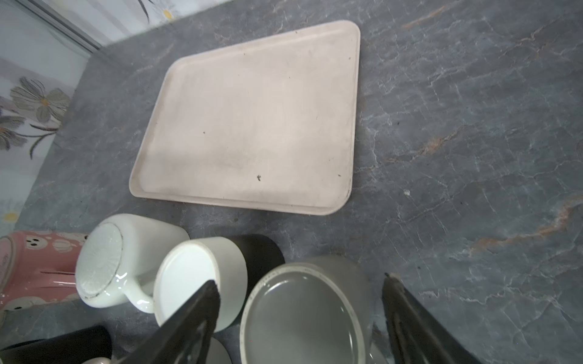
> the depth at the mug at pixel x=128, y=244?
22.4 cm.
> For my lab report, what is the width of the beige tray at pixel x=247, y=142?
27.4 cm.
